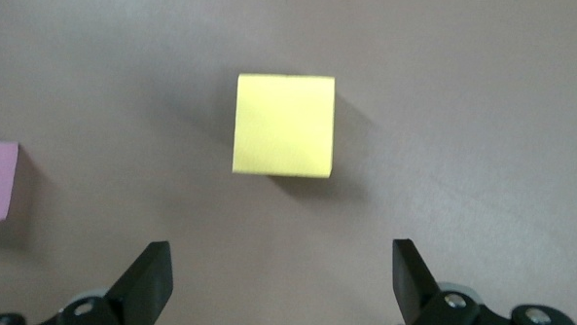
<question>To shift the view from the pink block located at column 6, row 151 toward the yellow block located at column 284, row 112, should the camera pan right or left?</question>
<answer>right</answer>
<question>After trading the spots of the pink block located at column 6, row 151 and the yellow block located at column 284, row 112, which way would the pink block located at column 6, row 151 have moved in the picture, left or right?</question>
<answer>right</answer>
